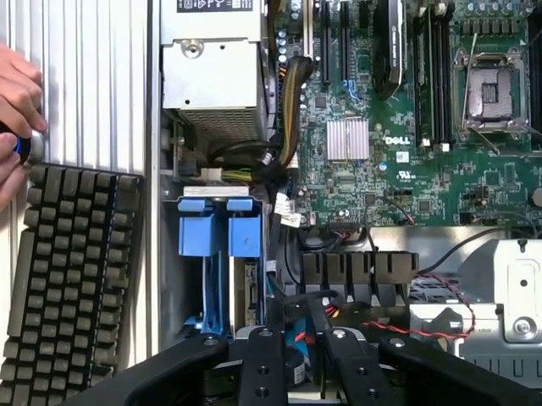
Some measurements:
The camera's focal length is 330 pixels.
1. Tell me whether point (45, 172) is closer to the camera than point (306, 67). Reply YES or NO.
NO
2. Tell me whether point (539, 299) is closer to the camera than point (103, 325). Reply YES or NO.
YES
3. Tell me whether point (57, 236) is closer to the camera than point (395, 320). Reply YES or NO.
NO
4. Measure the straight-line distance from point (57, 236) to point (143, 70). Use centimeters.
21.5 cm
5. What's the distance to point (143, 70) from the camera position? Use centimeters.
39.7 cm
